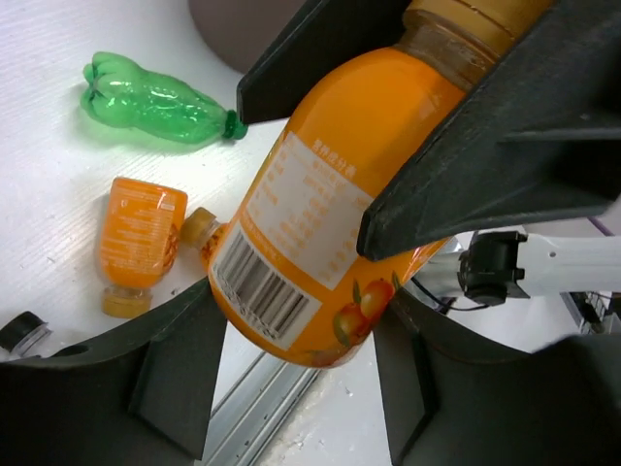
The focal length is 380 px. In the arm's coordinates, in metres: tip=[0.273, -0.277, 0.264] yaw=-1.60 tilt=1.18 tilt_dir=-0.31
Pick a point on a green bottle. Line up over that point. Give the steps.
Green bottle: pixel (126, 96)
Going straight down, the gripper lands at: (153, 302)
Error right in the image ≈ -0.048 m
Error up in the image ≈ 0.171 m
Image right, in the arm's axes = (cos(yaw), sin(yaw)) = (cos(-1.60), sin(-1.60)) = (-0.029, -1.000)
Image up, in the arm's axes = (-sin(yaw), cos(yaw)) = (1.000, -0.029)
Move = error right × image right + error up × image up = -0.048 × (-0.029, -1.000) + 0.171 × (1.000, -0.029) = (0.172, 0.043) m
New position = tip + move = (0.273, -0.277) + (0.172, 0.043) = (0.445, -0.234) m
Distance to move = √(0.172² + 0.043²) = 0.177 m
Lined up before moving (within 0.02 m)? 0.177 ≥ 0.02, so no
